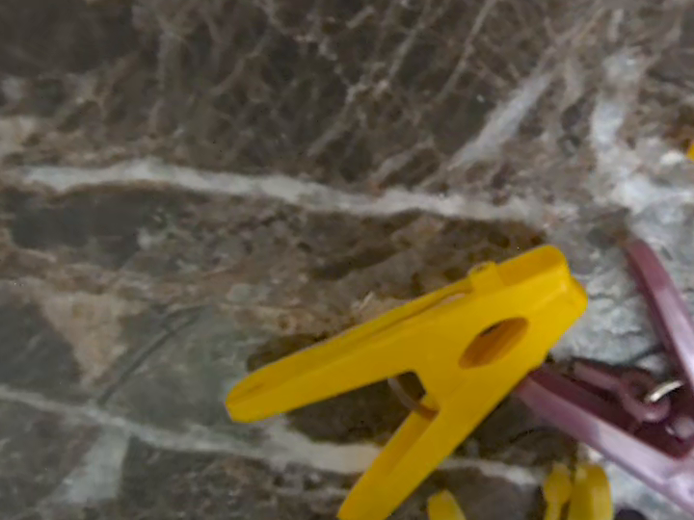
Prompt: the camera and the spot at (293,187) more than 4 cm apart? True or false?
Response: True.

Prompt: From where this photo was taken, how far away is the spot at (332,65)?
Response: 10.0 cm.

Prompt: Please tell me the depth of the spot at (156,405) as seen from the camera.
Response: 11.7 cm.

